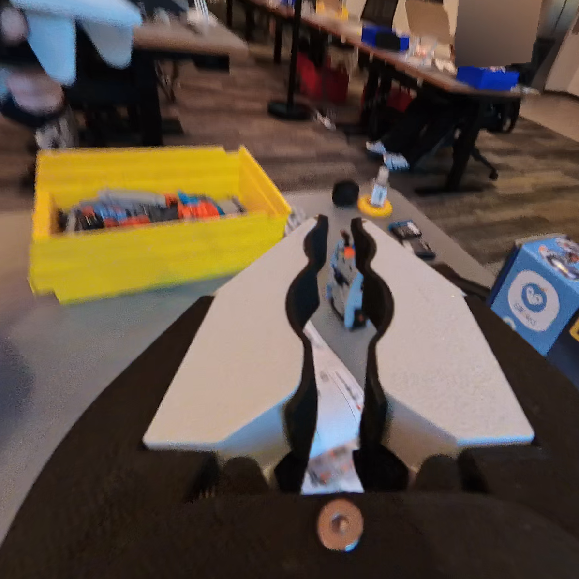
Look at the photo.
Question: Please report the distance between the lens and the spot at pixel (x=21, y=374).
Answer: 430 mm

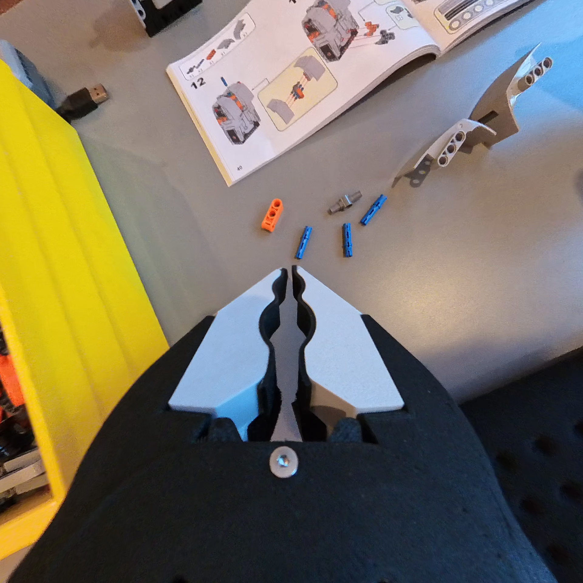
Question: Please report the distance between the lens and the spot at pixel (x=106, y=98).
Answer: 216 mm

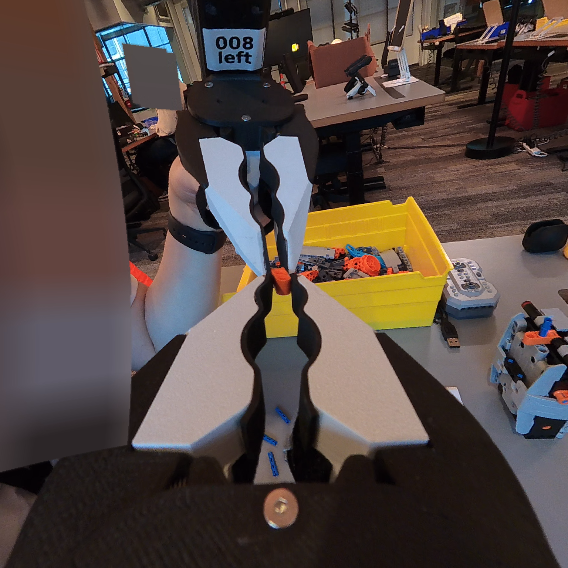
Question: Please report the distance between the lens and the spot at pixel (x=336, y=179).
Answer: 2186 mm

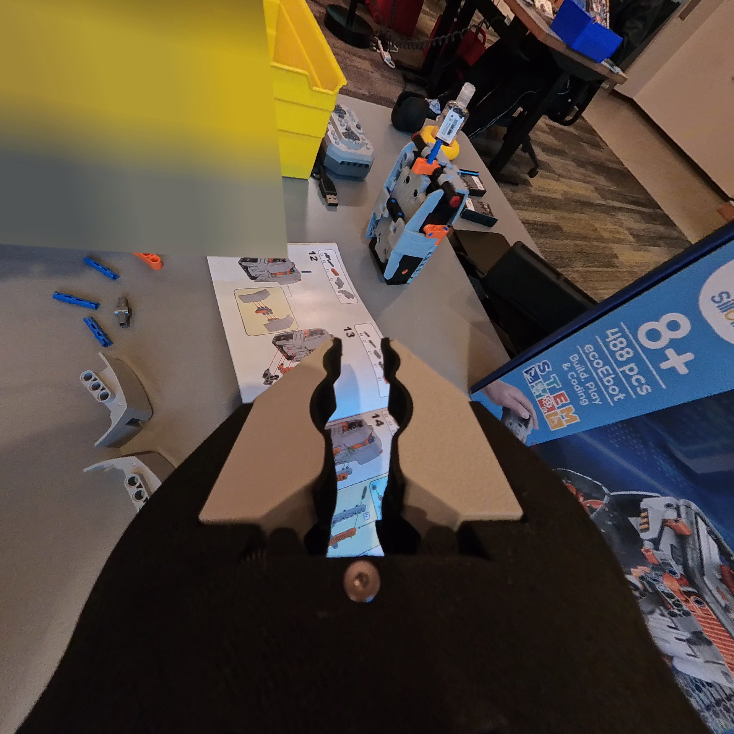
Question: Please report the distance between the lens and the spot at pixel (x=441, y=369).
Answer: 302 mm

